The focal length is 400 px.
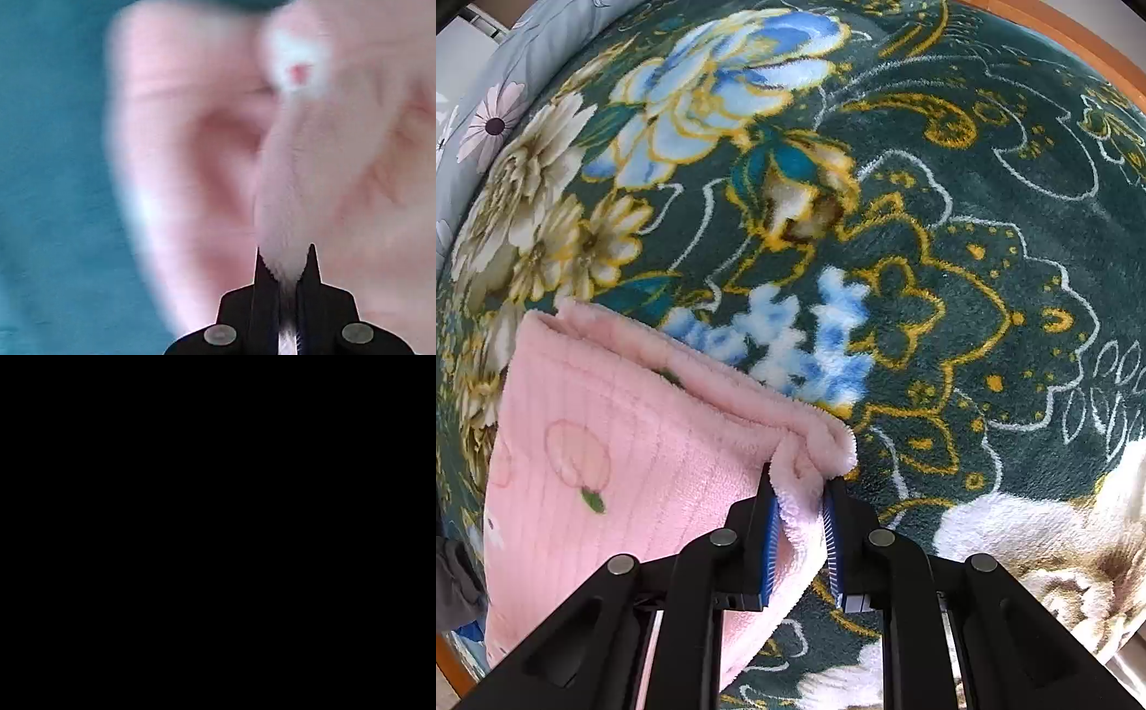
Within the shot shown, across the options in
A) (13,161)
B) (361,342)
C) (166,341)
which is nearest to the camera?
(361,342)

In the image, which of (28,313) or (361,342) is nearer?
(361,342)

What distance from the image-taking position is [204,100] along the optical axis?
15.0 cm

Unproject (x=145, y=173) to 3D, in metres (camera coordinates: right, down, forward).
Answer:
(-0.027, -0.001, 0.145)

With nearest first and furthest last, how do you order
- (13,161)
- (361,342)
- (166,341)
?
(361,342) → (13,161) → (166,341)

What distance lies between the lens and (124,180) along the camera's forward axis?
0.156 m

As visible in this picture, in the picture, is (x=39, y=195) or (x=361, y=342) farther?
(x=39, y=195)

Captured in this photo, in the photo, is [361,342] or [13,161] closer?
[361,342]

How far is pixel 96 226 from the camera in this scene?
0.499 ft

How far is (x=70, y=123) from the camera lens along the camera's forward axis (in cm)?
14.7

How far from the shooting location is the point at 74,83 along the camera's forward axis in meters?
0.146

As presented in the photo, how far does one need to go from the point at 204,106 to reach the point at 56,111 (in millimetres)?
58

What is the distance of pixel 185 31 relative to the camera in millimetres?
148

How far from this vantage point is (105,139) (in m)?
0.153

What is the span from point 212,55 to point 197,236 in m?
0.070

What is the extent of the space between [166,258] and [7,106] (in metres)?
0.083

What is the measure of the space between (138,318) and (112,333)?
0.013 metres

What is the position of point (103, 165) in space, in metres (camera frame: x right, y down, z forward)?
(-0.045, -0.004, 0.153)

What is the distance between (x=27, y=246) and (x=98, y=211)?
0.032 metres

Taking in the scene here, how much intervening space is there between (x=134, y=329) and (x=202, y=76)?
107 mm

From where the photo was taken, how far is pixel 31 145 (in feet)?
0.461

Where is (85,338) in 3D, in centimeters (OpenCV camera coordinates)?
(-5.6, 6.7, 15.0)

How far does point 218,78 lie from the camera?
0.152 metres
